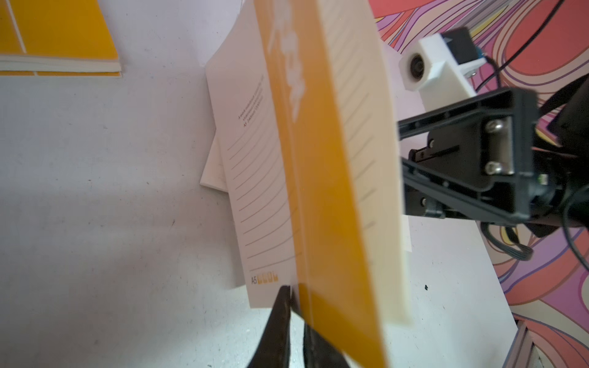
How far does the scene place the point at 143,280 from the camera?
0.128 metres

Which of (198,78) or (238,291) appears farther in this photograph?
(198,78)

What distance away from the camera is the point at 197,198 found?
161mm

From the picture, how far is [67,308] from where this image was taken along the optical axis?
0.108m

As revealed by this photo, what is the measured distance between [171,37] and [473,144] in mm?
252

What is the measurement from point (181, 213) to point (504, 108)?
20.6 centimetres

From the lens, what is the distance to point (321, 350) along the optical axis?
0.061 meters

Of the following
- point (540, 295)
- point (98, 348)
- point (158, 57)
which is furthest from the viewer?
point (540, 295)

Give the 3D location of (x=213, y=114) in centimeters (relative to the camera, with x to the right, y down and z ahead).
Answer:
(-7.6, -5.8, 19.1)

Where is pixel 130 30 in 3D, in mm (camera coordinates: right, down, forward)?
(-139, -118, 172)

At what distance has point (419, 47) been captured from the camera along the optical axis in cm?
16.9

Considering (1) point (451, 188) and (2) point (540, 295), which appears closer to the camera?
(1) point (451, 188)

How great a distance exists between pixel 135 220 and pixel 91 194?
0.091ft

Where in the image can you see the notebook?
(331, 191)

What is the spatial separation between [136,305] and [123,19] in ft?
0.683

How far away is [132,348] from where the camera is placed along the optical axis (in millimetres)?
117

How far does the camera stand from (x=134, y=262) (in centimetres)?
12.9

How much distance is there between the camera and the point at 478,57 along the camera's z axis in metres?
0.167
